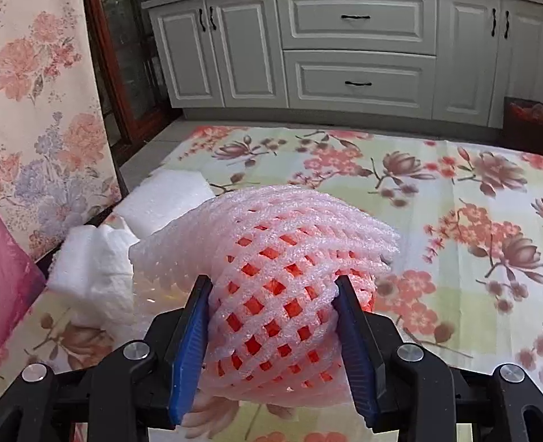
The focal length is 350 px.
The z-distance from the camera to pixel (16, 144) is 49.1 cm.
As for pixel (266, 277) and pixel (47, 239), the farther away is pixel (47, 239).
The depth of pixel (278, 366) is 10.4 cm.
